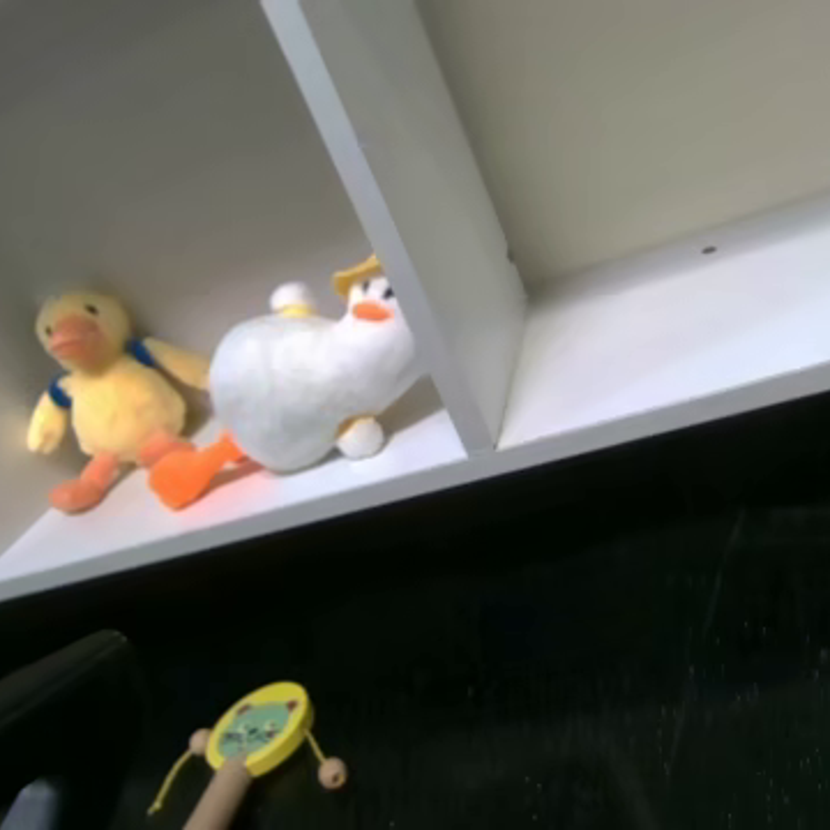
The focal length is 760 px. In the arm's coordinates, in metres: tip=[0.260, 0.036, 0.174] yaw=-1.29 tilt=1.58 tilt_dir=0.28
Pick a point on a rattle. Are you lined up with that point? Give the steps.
Rattle: at (261, 729)
Where the gripper would land, going straight down: below the picture
Offset right in the picture ≈ -0.182 m
Offset up in the picture ≈ 0.162 m
Picture right, in the arm's axes = (cos(yaw), sin(yaw)) = (cos(-1.29), sin(-1.29)) = (0.277, -0.961)
Picture up, in the arm's axes = (-sin(yaw), cos(yaw)) = (0.961, 0.277)
Move = offset right · picture right + offset up · picture up = -0.182 · (0.277, -0.961) + 0.162 · (0.961, 0.277) = (0.105, 0.220) m
New position = tip + move = (0.260, 0.036) + (0.105, 0.220) = (0.365, 0.256) m
Length of the move = √(0.105² + 0.220²) = 0.244 m
Lined up (within 0.02 m)? 0.244 ≥ 0.02, so no
